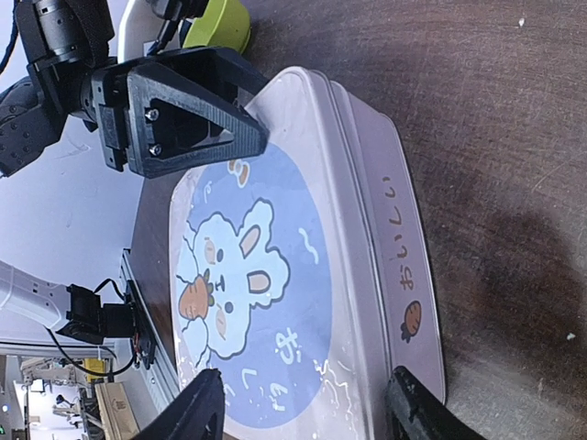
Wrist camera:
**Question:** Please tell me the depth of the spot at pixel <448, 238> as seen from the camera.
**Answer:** Around 138 mm.

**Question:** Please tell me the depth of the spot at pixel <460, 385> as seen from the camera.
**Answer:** Around 119 mm.

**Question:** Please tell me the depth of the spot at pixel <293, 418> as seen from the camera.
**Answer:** Around 117 mm.

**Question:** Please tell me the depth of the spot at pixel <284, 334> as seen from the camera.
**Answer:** Around 129 mm.

